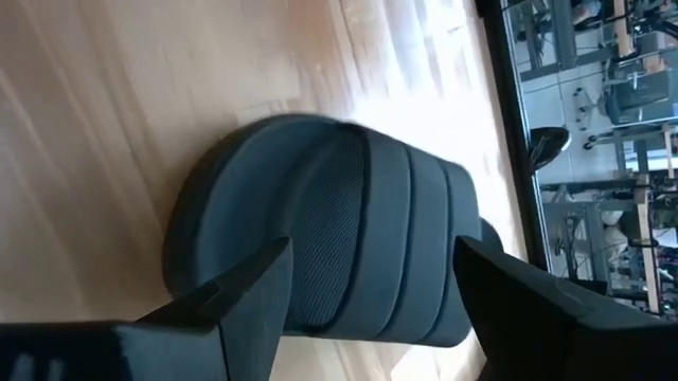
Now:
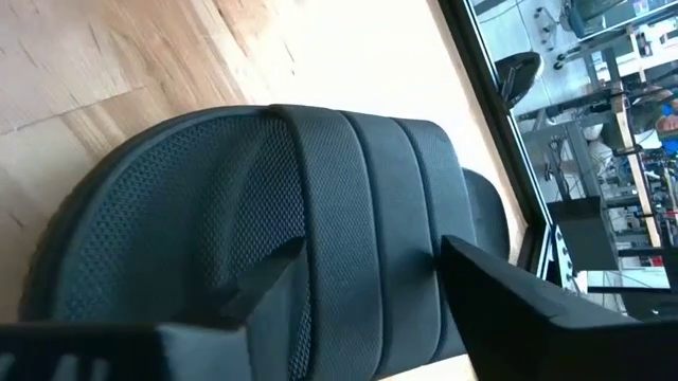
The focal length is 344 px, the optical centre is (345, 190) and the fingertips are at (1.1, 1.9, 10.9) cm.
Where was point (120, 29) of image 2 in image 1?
[302, 58]
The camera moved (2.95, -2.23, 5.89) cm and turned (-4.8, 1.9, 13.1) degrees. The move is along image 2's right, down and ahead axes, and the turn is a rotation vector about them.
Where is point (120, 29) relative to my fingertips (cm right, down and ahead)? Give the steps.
In image 1: (302, 58)
Lens distortion: small
Corrected for the turn = (302, 58) rotated by (4.8, -1.9, -13.1) degrees = (255, 38)
Disparity in x = 255 − 120 = 135 px
Pixels from centre = 255 − 345 = -90 px
Depth = (focal length × move right − pixels from centre × move ahead) ÷ disparity = (344 × 2.95 − (-90) × 5.89) ÷ 135 = (1014.8 − (-530.1)) ÷ 135 = 1544.9 ÷ 135 = 11.4 cm
Right of the camera ≈ -7.6 cm
Down from the camera ≈ -5.4 cm
From the fingertips = (right, down, depth) − fingertips = (-7.6, -5.4, 11.4) − (1.1, 1.9, 10.9) = (-8.7, -7.3, 0.5) cm
Between the fingers? no
